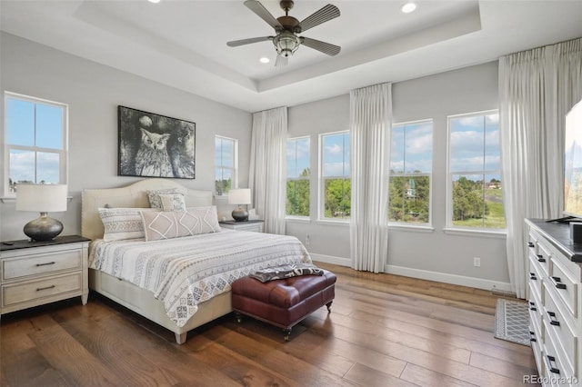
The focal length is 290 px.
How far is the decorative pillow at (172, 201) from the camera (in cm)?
394.3
